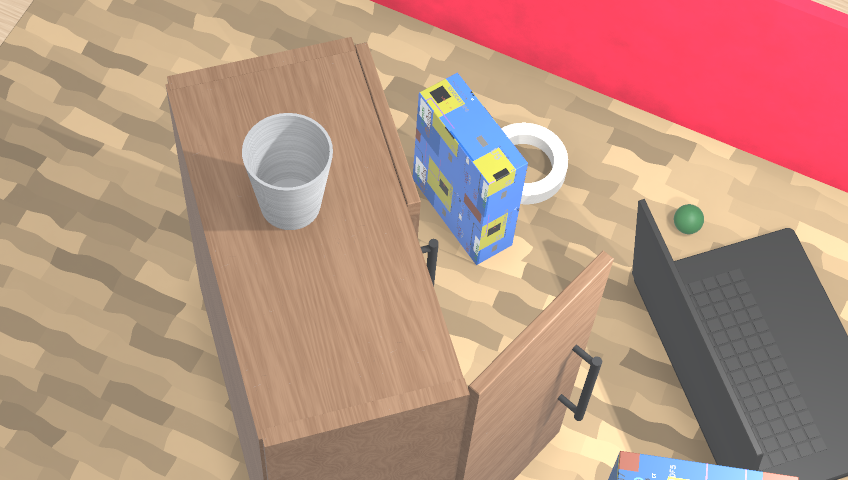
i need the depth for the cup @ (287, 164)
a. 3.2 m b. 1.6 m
b
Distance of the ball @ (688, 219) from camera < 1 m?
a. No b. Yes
a
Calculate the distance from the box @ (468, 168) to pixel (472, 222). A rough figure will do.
0.1 m
